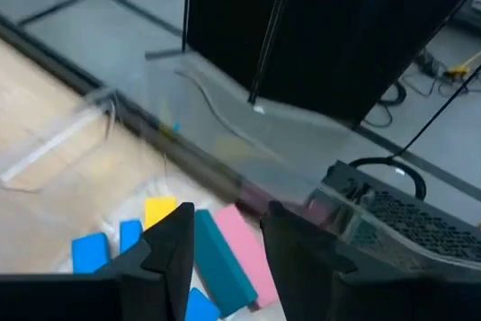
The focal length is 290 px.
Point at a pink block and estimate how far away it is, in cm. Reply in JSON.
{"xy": [247, 247], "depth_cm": 21.7}
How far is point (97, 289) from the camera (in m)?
0.035
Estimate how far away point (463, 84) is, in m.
1.566
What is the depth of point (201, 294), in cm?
19.5
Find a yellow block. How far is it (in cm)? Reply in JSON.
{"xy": [159, 206], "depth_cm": 22.8}
